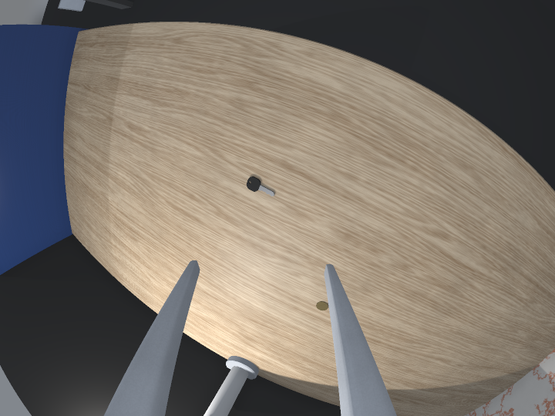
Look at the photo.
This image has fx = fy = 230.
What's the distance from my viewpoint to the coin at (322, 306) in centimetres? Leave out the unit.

36

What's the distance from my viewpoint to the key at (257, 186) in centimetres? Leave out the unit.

33

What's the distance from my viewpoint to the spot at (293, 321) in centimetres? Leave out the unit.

40

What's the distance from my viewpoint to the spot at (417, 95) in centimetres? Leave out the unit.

22

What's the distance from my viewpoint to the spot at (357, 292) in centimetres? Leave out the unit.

34

